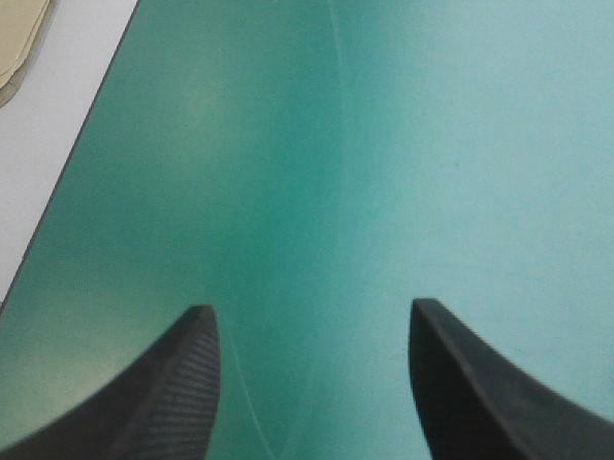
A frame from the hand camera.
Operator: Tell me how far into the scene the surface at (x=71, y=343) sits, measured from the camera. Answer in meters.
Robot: About 0.33 meters
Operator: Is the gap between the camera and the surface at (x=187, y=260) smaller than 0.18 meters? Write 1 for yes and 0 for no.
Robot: 0
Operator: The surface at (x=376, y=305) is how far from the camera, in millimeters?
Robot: About 333 millimeters
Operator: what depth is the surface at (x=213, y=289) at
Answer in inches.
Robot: About 13 inches
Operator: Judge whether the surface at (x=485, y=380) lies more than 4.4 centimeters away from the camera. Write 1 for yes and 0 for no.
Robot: 1
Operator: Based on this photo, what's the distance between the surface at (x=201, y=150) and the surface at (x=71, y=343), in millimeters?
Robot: About 153 millimeters
